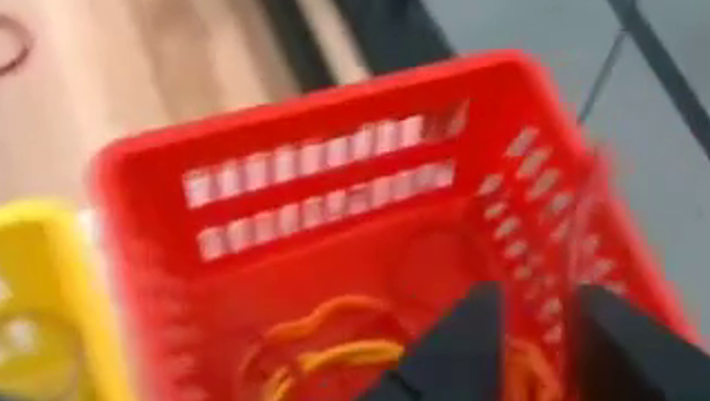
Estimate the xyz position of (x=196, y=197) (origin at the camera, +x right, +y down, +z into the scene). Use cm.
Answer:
(-3.7, -0.1, 18.5)

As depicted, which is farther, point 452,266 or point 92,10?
point 92,10

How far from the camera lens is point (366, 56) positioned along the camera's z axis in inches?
17.73

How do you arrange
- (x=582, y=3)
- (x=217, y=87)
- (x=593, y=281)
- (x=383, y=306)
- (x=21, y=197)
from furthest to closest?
(x=582, y=3), (x=217, y=87), (x=21, y=197), (x=383, y=306), (x=593, y=281)

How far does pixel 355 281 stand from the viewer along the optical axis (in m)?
0.214

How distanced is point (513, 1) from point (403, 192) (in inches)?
59.61

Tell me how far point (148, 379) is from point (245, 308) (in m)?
0.064

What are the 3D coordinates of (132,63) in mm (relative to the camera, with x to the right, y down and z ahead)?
(-116, -73, 410)

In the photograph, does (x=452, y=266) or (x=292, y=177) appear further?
(x=452, y=266)

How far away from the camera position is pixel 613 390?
0.079 m

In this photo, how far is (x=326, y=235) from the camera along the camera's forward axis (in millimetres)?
216

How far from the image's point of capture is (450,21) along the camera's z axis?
1559 mm

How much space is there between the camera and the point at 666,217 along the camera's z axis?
1373mm

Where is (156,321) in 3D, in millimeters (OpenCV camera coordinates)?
(-38, 24, 151)

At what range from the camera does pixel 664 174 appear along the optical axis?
1424 mm

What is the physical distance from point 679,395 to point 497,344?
0.072 ft

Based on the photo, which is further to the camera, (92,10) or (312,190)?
(92,10)

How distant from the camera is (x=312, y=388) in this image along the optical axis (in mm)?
198

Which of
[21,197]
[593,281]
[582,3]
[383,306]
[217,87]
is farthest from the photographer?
[582,3]

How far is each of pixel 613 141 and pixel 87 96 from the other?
1255 millimetres

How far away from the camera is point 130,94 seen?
15.76 inches

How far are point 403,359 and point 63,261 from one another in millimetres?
98

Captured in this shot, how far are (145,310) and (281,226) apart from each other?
61mm
